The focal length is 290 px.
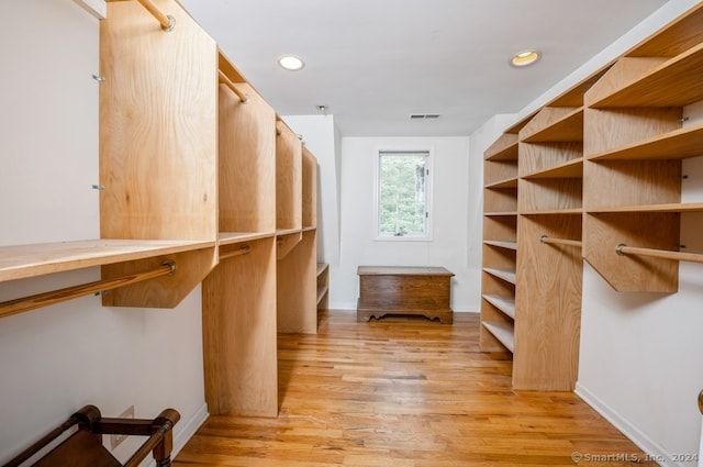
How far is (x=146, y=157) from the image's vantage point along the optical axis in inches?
38.7

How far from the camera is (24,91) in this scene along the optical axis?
0.77 meters

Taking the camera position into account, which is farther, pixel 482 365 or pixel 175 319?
pixel 482 365

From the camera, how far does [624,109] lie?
4.43 feet

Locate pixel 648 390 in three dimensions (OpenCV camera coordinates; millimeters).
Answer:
(1457, 770, 1445)

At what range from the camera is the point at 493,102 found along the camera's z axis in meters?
2.51

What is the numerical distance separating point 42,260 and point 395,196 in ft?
11.4

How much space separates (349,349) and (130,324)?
1.79m

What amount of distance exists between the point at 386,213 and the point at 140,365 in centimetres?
300

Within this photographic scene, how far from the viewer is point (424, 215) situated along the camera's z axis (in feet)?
12.3

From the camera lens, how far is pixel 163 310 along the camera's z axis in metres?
1.33

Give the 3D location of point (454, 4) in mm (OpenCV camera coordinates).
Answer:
(483, -1075, 1387)

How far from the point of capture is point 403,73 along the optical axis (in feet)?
6.61

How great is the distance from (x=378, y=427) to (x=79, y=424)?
1.29 meters

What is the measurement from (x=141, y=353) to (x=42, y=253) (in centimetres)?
79

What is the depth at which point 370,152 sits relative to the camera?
3656mm

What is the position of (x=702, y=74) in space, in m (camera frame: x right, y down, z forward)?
(1.25, -0.57, 1.05)

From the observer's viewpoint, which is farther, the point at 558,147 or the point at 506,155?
the point at 506,155

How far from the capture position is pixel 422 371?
2.20 metres

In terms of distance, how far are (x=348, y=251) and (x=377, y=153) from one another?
1270 mm

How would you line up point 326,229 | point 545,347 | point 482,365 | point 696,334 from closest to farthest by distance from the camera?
point 696,334 < point 545,347 < point 482,365 < point 326,229

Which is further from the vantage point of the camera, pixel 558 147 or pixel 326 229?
pixel 326 229

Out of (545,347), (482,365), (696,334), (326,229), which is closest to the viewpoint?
(696,334)
